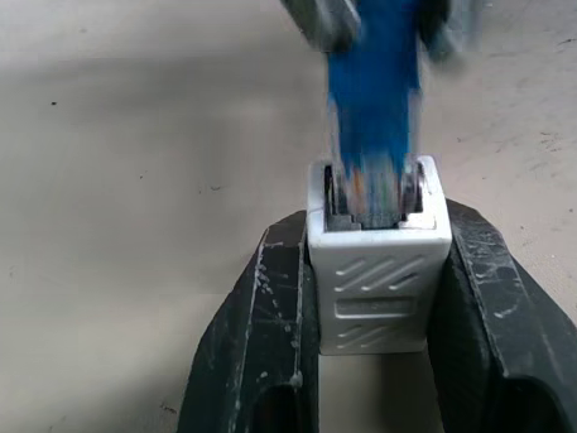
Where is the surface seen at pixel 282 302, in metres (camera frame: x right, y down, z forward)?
(-0.001, 0.011, 0.066)

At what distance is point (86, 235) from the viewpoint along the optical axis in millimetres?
112

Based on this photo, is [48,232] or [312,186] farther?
[48,232]

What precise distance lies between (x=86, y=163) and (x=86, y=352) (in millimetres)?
52

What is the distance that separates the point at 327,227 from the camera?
0.075m

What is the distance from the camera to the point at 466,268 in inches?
2.70

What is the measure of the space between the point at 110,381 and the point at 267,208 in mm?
46

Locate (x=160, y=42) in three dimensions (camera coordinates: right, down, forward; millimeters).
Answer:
(-41, -56, 161)

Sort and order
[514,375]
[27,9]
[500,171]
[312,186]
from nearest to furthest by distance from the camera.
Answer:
[514,375], [312,186], [500,171], [27,9]

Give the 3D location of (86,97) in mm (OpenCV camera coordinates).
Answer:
(-58, -34, 146)

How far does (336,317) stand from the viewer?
0.268ft

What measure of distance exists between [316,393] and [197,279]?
0.041 m

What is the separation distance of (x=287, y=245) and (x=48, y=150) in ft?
0.285

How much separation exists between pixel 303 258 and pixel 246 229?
36 millimetres

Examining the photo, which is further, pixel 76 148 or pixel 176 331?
pixel 76 148

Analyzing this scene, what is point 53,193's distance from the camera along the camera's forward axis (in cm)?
12.1

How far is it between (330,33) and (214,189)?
63 millimetres

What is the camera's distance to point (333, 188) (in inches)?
3.09

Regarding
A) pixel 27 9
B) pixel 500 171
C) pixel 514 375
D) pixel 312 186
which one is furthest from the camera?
pixel 27 9

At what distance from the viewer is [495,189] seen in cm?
10.9

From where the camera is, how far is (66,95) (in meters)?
0.148

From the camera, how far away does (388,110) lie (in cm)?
6.5

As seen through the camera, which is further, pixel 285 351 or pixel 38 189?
pixel 38 189
